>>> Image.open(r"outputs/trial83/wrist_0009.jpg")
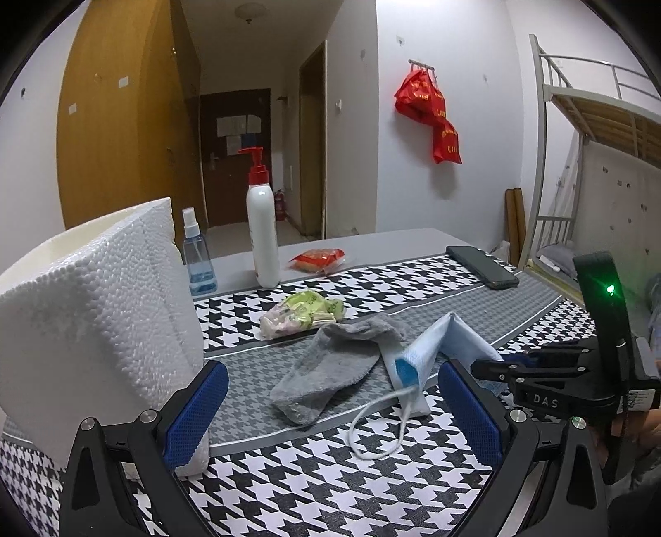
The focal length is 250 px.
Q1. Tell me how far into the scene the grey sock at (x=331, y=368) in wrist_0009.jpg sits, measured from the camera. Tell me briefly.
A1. The depth is 8.9 inches.

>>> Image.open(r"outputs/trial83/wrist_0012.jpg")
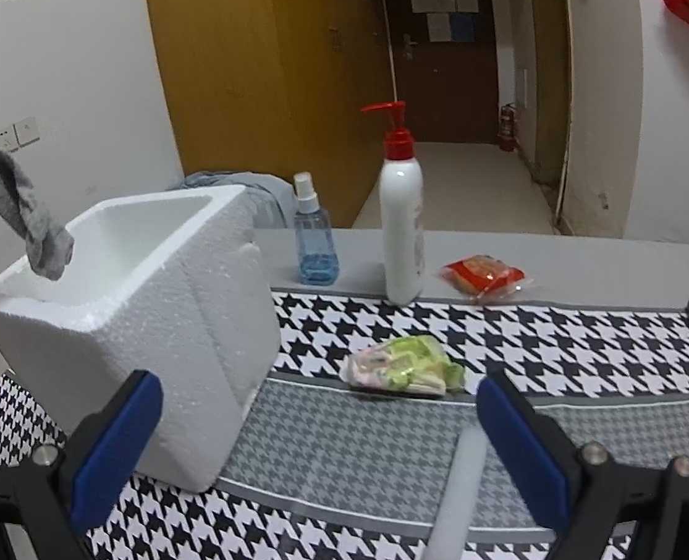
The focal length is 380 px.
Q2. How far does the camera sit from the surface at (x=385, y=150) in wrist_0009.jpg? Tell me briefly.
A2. It's 48.7 inches away.

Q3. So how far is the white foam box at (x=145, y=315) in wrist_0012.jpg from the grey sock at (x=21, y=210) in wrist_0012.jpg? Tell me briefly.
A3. Estimated: 3.9 inches.

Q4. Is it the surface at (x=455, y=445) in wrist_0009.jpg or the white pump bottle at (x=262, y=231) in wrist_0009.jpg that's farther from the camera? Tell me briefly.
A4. My answer is the white pump bottle at (x=262, y=231) in wrist_0009.jpg.

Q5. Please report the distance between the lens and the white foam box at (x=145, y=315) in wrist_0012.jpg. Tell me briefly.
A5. Roughly 6.8 inches.

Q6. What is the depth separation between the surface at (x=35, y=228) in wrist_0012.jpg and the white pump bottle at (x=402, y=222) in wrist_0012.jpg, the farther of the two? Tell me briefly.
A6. Around 7.7 inches, I think.

